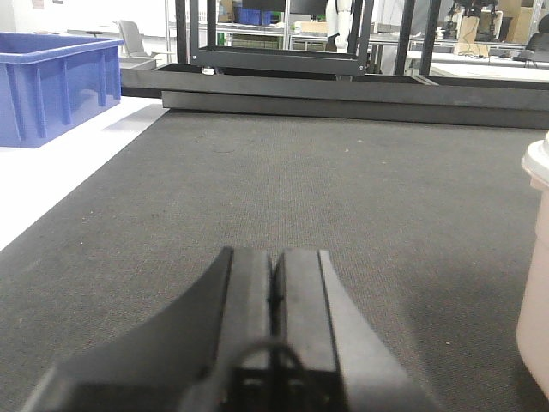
the blue plastic bin at (51, 81) camera range = 76 centimetres
point (441, 133) depth from viewpoint = 86 centimetres
point (455, 246) camera depth = 43 centimetres
point (167, 124) camera distance = 89 centimetres
point (168, 128) vs point (404, 206) depth delta = 33 centimetres
